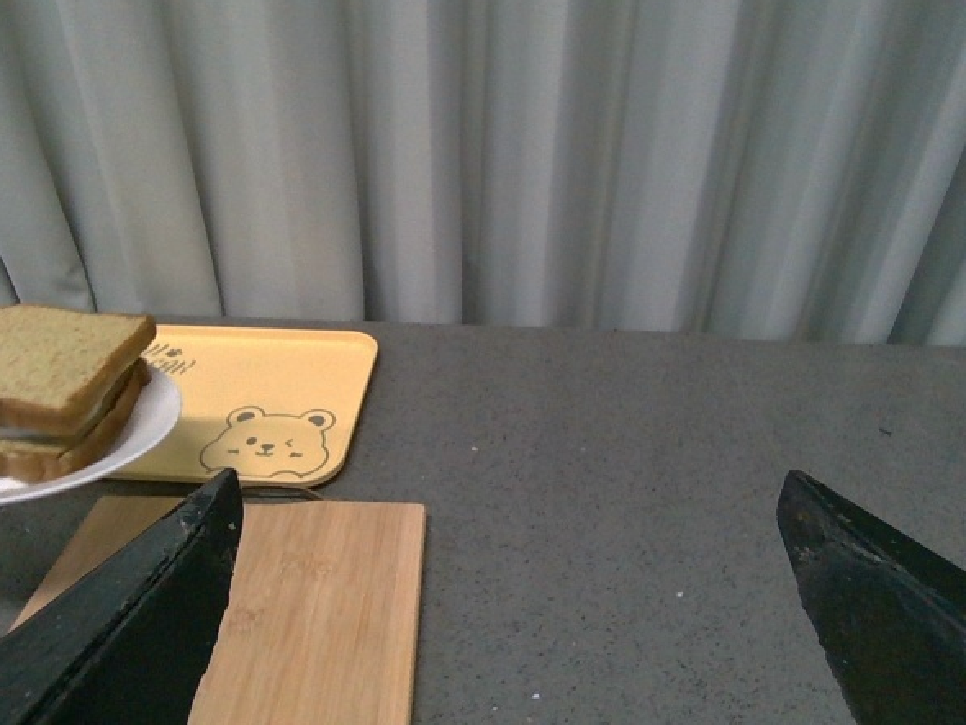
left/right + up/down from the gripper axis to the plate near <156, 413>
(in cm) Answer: 19.5 to the left, 18.2 down
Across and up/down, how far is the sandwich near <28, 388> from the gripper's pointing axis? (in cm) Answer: 24.6 to the left, 13.9 down
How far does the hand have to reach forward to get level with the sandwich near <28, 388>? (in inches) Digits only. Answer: 9.1
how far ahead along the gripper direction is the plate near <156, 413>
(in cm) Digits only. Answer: 26.5
